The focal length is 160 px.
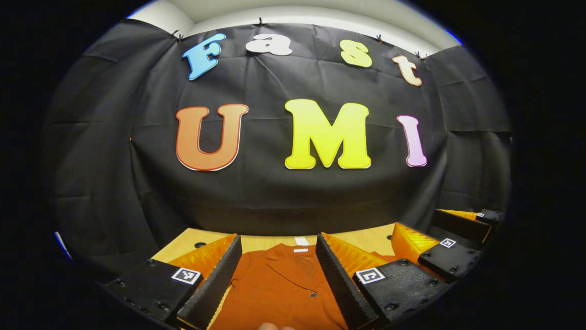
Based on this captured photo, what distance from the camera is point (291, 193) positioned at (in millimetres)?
573

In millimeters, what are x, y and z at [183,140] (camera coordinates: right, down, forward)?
(-432, -118, 527)

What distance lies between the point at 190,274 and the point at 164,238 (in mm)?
821

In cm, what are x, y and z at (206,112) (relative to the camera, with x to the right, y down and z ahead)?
(-34.1, -24.3, 54.3)

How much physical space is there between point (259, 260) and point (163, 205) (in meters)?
0.521

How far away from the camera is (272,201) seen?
57.1cm

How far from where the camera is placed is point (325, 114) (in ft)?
1.951

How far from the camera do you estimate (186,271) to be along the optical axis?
55mm

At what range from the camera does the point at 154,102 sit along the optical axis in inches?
19.77

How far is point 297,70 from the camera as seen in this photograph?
59.2 centimetres

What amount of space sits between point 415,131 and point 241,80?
2.893ft

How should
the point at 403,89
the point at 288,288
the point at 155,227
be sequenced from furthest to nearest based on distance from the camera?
the point at 403,89 > the point at 155,227 > the point at 288,288

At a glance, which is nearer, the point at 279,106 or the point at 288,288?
the point at 288,288

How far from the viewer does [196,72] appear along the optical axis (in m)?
0.539

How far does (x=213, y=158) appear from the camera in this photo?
0.542 meters

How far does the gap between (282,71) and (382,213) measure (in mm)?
848

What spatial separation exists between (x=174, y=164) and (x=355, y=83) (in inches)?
34.88

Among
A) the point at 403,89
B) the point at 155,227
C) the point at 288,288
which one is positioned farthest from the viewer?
the point at 403,89

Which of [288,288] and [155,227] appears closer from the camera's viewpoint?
[288,288]

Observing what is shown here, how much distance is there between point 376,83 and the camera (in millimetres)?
634

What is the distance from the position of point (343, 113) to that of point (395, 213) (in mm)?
590

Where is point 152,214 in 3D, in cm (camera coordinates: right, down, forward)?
(-65.8, 25.7, 50.2)
